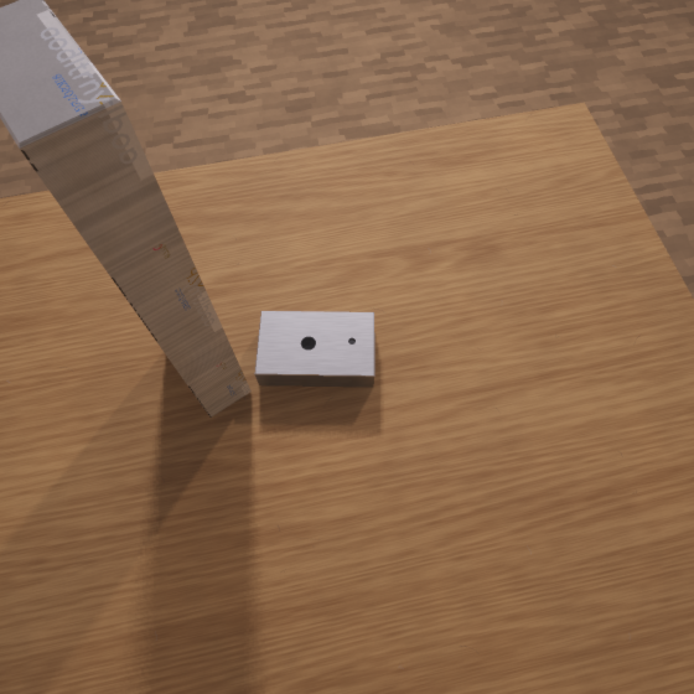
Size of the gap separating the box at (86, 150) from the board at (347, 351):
0.6 centimetres
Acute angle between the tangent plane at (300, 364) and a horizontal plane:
0 degrees
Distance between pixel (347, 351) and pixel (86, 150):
19.3 centimetres
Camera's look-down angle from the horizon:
64 degrees
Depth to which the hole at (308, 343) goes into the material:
1.1 centimetres
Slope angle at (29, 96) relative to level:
0 degrees
